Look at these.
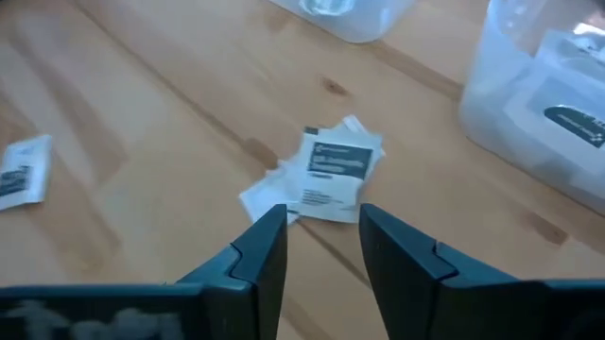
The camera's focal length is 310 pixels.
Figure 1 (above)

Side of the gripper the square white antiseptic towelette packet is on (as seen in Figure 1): left
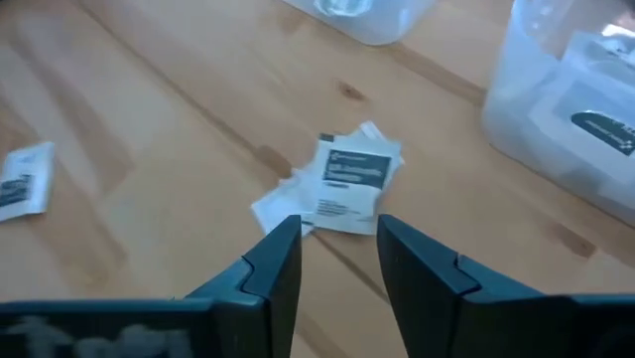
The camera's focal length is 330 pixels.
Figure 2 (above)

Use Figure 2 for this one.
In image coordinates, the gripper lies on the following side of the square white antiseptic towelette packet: right.
